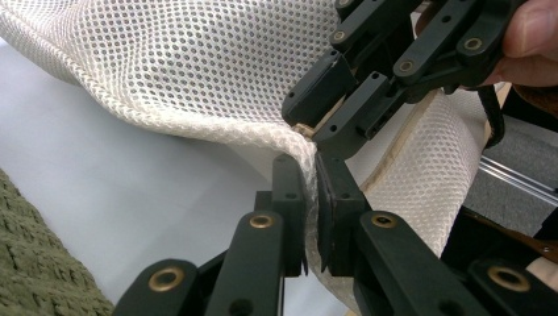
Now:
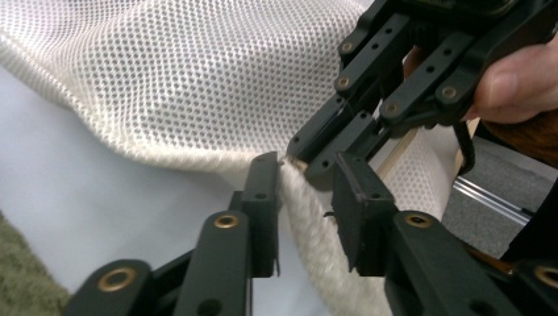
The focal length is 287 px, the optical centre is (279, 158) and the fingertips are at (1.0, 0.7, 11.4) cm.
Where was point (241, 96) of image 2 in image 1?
[244, 53]
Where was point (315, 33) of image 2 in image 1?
out of view
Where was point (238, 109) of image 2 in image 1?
[241, 67]
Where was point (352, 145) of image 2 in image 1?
[361, 109]
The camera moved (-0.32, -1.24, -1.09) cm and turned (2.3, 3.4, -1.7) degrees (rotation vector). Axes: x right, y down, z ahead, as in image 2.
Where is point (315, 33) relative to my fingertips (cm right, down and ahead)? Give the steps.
Same point in image 1: out of view, so can't triangulate
Estimated depth ≈ 17.9 cm
Right of the camera = (x − centre x) × depth / focal length = (315 − 279) × 17.9 / 287 = 2.2 cm
Down from the camera = (y − centre y) × depth / focal length = (33 − 158) × 17.9 / 287 = -7.8 cm
Offset = (right, down, depth) − fingertips = (2.2, -7.8, 17.9) − (1.0, 0.7, 11.4) = (1.2, -8.5, 6.5) cm
Between the fingers? no
